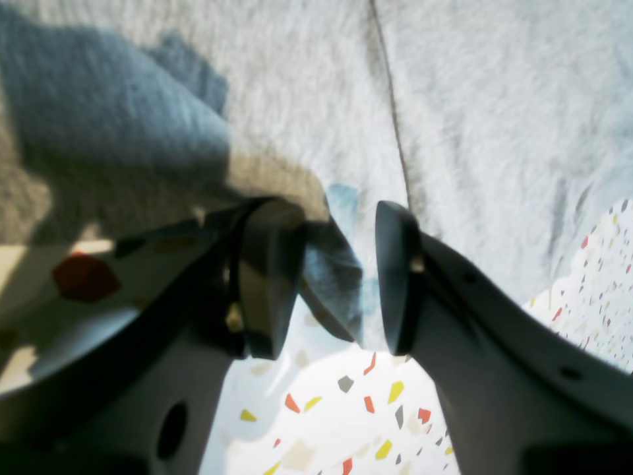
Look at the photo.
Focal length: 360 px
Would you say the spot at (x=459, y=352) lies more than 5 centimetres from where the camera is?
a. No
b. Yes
b
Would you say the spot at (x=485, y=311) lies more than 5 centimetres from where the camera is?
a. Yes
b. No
a
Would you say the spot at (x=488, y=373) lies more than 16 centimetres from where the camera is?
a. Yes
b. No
b
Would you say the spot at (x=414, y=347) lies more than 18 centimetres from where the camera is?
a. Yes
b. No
b
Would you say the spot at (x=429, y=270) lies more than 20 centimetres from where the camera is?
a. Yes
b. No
b
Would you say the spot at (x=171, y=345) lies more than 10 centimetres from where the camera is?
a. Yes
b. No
b
